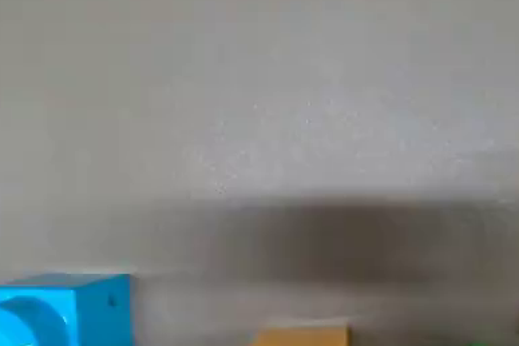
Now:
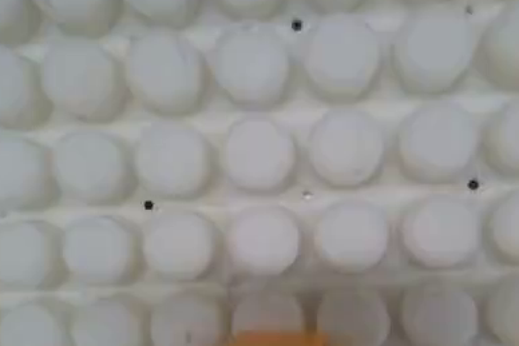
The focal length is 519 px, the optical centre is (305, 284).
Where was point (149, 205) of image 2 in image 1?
out of view
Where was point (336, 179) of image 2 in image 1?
out of view
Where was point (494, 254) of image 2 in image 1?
out of view
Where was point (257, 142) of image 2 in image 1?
out of view
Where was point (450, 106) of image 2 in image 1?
out of view
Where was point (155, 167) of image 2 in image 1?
out of view
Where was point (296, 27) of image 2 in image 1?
out of view
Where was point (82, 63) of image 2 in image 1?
out of view
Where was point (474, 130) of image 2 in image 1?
out of view
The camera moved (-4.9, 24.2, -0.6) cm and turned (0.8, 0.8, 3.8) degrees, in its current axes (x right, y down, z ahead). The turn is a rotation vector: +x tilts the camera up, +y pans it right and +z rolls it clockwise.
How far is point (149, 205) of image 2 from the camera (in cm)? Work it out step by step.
Match in image 1: out of view, so can't triangulate
Depth by eye ≈ 20.5 cm
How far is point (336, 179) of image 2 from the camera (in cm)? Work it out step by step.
Match in image 1: out of view, so can't triangulate
Depth by eye ≈ 18.3 cm
